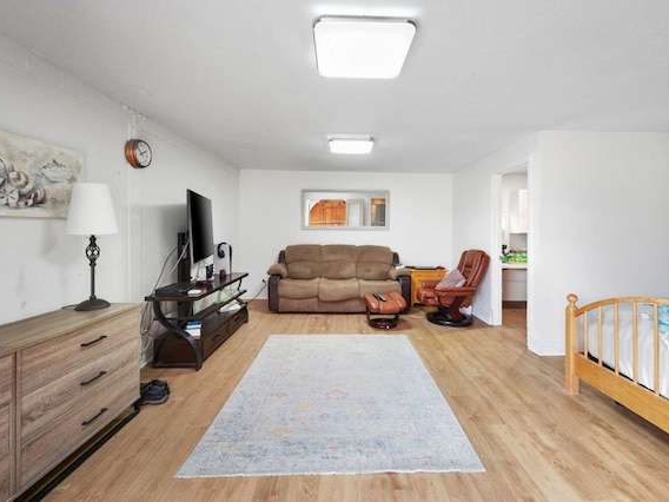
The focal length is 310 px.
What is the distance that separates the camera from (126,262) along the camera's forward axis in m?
2.69

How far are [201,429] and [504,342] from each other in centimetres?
310

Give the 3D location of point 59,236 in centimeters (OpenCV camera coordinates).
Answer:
(-175, -9, 206)

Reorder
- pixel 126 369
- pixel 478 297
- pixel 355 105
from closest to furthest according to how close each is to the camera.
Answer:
1. pixel 126 369
2. pixel 355 105
3. pixel 478 297

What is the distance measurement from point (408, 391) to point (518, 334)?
2.15m

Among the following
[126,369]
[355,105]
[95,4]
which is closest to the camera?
[95,4]

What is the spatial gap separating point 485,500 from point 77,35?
3109mm

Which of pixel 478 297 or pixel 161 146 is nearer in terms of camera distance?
pixel 161 146

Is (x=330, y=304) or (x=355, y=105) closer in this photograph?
(x=355, y=105)

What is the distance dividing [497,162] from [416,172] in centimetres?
169

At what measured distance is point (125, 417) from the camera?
2057 millimetres

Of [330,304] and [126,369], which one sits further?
[330,304]

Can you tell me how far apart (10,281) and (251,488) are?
5.59 feet

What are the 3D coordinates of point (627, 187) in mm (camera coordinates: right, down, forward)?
(2999, -644, 3041)

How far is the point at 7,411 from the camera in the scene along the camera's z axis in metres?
1.31

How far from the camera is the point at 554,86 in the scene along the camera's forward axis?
2.10m

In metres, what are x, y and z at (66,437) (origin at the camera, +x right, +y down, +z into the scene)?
(-1.31, 0.92, 1.58)

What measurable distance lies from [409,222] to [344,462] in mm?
4415

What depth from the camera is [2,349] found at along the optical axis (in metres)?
1.33

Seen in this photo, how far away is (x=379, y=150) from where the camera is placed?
156 inches

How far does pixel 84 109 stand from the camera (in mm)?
2264

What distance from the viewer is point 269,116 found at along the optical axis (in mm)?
2827

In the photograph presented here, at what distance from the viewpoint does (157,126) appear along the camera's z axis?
10.2 feet
